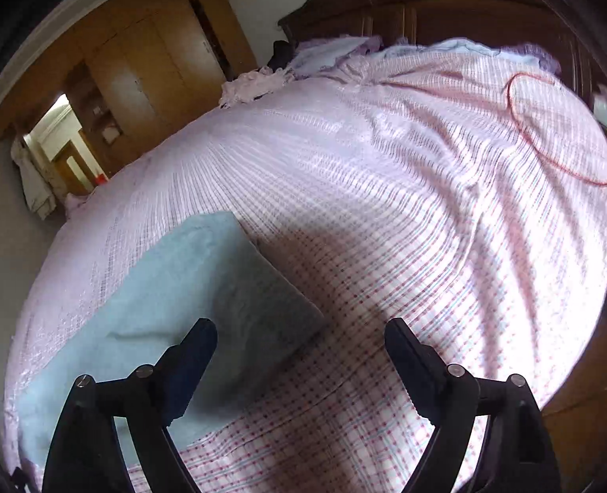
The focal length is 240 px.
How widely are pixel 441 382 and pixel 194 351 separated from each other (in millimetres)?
93

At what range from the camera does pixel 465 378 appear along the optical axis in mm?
61

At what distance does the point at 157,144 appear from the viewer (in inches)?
97.87

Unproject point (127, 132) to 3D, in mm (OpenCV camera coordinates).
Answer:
(-2174, -1455, 2214)

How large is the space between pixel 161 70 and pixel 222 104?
188.4cm

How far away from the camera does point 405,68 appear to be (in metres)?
0.448

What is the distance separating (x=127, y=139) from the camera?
226.9cm

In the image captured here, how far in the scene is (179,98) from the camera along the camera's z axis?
231.7 centimetres

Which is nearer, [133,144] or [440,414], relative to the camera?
[440,414]

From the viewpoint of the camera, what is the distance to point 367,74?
560mm

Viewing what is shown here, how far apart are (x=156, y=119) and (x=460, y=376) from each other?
3340 mm

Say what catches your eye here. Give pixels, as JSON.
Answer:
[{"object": "checked bed", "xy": [420, 210]}]

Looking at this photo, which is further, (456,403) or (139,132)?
(139,132)

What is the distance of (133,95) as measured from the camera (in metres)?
2.001

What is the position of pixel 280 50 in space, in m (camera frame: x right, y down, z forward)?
(-0.185, -1.641, 1.554)

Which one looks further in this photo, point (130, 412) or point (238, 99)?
point (238, 99)

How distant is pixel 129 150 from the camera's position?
235.9 cm

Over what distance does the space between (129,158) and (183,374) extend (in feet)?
11.262
